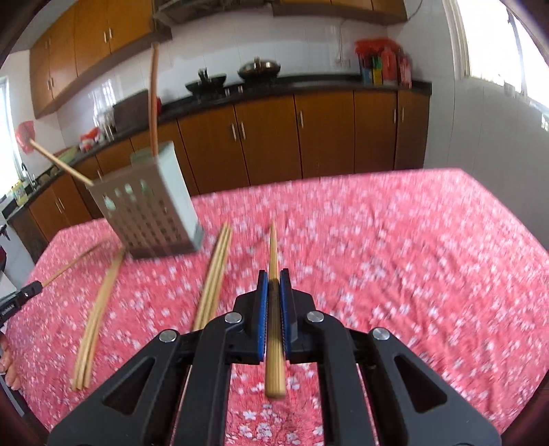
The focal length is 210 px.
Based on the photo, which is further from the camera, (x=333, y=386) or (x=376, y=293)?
(x=376, y=293)

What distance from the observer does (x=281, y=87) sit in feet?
3.944

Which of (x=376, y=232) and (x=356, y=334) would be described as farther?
(x=376, y=232)

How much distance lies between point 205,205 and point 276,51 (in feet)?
5.676

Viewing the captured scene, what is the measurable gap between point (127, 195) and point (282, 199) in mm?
245

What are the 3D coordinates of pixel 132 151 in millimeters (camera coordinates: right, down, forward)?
(-992, -503, 1184)

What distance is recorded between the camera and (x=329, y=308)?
19.2 cm

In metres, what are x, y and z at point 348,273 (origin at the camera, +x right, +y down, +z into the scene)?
(0.084, 0.057, 0.223)

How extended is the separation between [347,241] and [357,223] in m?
0.042

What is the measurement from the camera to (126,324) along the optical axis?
7.52 inches

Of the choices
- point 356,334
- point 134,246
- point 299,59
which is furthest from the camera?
point 299,59

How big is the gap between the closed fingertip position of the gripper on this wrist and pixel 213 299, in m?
0.117

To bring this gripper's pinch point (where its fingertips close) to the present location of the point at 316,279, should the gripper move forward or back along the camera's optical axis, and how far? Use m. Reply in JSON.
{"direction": "forward", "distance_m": 0.095}

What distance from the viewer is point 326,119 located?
125.9cm

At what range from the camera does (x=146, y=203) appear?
0.739ft

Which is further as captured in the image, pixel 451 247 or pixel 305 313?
pixel 451 247

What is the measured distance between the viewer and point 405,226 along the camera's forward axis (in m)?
0.268

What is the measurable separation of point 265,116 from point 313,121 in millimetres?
316

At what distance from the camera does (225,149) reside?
130.8cm

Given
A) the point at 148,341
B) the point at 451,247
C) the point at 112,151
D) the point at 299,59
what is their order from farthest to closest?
1. the point at 299,59
2. the point at 112,151
3. the point at 451,247
4. the point at 148,341

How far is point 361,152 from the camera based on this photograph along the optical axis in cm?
142.9

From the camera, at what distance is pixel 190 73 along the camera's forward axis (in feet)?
4.506

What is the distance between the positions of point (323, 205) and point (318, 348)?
0.941ft

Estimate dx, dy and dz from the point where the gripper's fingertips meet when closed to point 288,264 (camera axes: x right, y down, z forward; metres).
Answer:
(0.015, 0.012, 0.118)

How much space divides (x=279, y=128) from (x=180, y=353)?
1377mm

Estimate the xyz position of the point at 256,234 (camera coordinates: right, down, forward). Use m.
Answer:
(-0.024, 0.016, 0.298)

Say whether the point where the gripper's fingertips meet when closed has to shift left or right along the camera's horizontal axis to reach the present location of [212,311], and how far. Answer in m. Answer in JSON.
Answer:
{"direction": "left", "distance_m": 0.065}
